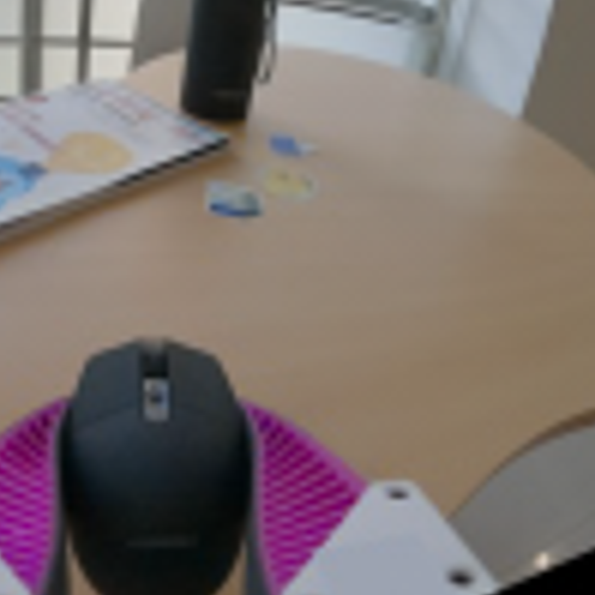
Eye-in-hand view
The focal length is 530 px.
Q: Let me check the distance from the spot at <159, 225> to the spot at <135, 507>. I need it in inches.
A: Straight line: 11.8 inches.
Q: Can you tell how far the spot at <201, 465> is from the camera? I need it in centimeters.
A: About 11.6 centimeters.
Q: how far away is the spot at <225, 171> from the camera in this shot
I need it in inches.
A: Around 18.4 inches.
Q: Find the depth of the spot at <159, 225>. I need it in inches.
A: Roughly 15.0 inches from the viewpoint.
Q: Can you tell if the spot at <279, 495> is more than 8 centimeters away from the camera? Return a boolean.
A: true
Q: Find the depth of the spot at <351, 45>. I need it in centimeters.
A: 194.1 centimeters, roughly.
